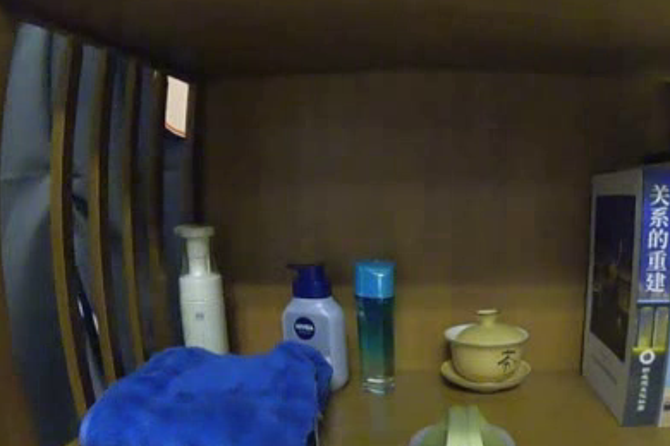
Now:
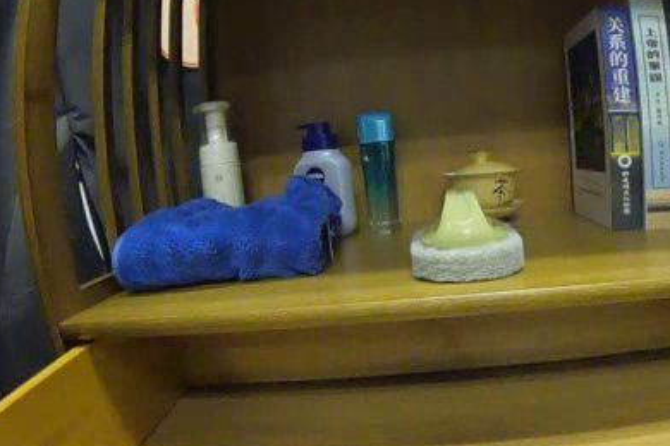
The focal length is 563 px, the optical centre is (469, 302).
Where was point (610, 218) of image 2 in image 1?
[622, 410]
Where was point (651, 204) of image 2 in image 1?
[668, 403]
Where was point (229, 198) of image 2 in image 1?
[210, 342]
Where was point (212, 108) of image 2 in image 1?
[195, 235]
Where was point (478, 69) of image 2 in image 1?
[494, 204]
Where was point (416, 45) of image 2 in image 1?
[428, 170]
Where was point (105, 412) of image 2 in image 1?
out of view
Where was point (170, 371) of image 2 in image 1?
out of view
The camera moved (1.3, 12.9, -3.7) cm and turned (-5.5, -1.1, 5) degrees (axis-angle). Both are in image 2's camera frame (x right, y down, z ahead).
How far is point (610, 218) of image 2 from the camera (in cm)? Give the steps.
Match in image 1: (622, 410)
Lens distortion: too large to triangulate
Depth: about 47.5 cm
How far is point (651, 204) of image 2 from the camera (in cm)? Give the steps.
Match in image 1: (668, 403)
Lens distortion: too large to triangulate
Depth: about 46.2 cm
